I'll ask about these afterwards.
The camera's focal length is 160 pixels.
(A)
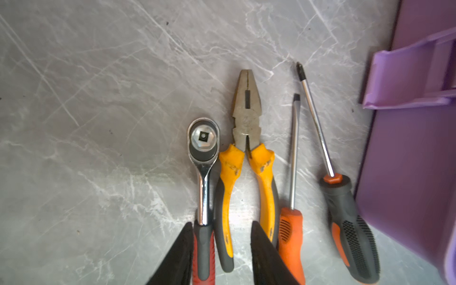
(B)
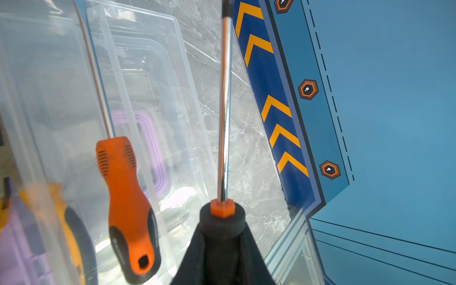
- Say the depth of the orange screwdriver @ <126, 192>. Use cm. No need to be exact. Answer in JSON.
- {"answer_cm": 11}
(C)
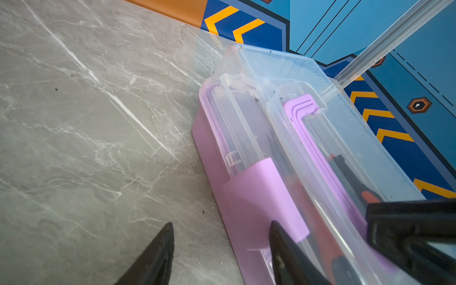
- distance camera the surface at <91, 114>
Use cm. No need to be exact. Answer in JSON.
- {"answer_cm": 19}
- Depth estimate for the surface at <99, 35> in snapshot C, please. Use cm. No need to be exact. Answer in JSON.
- {"answer_cm": 25}
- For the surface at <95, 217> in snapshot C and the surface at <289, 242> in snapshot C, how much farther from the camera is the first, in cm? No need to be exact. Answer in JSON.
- {"answer_cm": 7}
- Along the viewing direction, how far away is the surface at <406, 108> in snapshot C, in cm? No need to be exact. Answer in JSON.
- {"answer_cm": 49}
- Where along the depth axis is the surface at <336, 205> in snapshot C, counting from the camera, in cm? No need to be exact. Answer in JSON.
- {"answer_cm": 10}
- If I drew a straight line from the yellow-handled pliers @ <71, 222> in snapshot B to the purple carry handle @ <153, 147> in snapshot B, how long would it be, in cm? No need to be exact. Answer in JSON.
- {"answer_cm": 14}
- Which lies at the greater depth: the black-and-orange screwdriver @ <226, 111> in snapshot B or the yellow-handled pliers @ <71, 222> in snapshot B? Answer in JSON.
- {"answer": "yellow-handled pliers"}
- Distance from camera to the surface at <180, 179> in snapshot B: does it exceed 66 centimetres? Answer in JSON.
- {"answer": false}
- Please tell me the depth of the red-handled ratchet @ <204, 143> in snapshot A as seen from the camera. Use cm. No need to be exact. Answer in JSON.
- {"answer_cm": 13}
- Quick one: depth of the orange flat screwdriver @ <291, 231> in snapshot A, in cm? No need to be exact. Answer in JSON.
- {"answer_cm": 14}
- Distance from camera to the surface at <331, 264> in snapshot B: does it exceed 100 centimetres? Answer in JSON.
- {"answer": false}
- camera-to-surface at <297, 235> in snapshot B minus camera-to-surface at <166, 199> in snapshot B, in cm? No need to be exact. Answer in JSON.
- {"answer_cm": 21}
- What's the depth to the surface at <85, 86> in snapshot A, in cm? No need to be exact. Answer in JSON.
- {"answer_cm": 13}
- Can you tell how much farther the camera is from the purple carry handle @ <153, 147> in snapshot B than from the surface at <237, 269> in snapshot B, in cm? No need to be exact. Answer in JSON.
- {"answer_cm": 19}
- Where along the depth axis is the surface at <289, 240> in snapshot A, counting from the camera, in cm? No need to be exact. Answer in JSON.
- {"answer_cm": 14}
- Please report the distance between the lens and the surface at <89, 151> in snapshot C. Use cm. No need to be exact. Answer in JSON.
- {"answer_cm": 17}
